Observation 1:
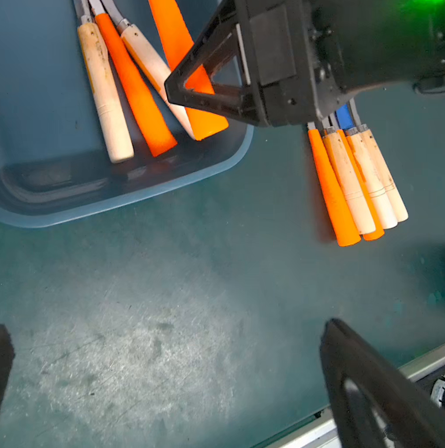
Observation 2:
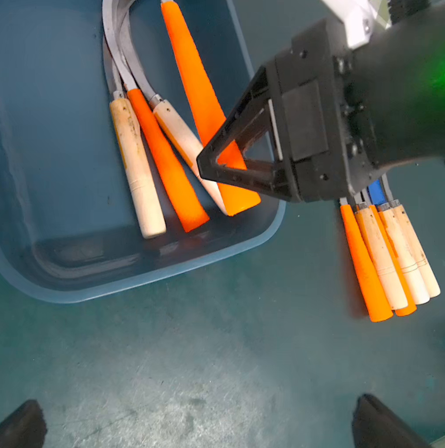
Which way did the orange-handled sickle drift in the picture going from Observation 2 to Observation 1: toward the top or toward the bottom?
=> Toward the top.
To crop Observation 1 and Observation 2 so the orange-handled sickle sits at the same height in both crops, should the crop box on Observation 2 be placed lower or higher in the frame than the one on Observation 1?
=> Lower.
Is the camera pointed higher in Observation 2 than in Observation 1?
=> Yes.
